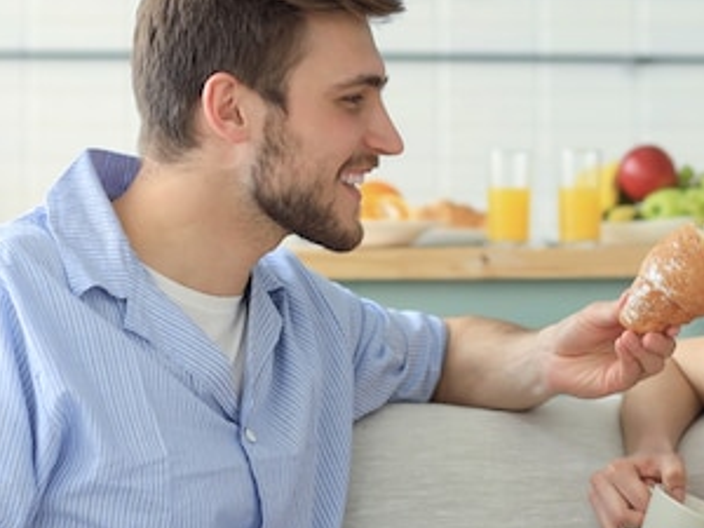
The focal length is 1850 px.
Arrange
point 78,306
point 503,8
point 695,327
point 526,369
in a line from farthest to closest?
point 503,8, point 695,327, point 526,369, point 78,306

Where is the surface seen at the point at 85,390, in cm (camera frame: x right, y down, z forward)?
(-26, 12, 179)

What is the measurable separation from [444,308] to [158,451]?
253cm

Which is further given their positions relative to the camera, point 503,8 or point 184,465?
point 503,8

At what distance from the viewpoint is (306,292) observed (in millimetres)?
2167

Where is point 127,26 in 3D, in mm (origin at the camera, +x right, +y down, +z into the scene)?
(-674, -714, 5641)

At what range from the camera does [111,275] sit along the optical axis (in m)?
1.87

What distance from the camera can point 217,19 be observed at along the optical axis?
204 centimetres

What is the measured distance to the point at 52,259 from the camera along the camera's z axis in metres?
1.87

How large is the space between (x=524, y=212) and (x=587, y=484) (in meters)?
2.35

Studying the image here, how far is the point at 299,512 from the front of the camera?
6.52ft

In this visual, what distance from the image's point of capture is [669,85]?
5.73 metres

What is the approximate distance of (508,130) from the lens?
18.8ft

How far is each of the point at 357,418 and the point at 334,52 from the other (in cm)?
44

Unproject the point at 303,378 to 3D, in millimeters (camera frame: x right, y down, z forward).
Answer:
(-53, 126, 2037)

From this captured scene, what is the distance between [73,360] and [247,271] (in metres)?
0.29

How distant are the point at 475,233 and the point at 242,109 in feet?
7.98

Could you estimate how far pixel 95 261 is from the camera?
1879 millimetres

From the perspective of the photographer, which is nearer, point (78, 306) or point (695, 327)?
point (78, 306)

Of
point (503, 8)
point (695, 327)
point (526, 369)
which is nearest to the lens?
point (526, 369)

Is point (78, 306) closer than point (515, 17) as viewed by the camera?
Yes

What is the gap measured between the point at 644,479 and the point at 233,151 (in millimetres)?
586

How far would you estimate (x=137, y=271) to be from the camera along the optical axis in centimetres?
190
